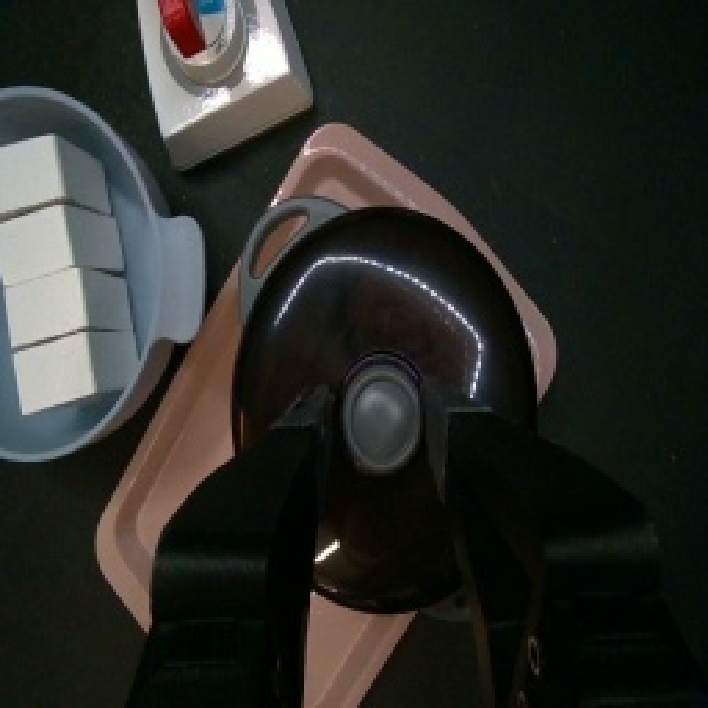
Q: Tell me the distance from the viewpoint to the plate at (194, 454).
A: Looks like 0.262 metres.
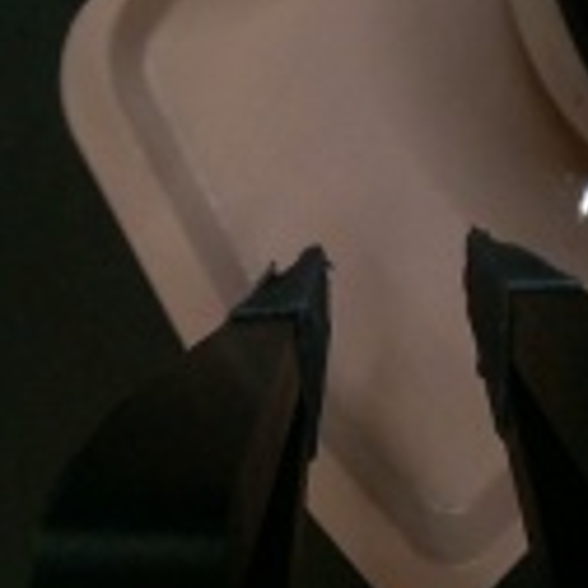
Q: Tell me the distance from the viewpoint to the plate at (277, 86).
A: Looks like 0.224 metres.
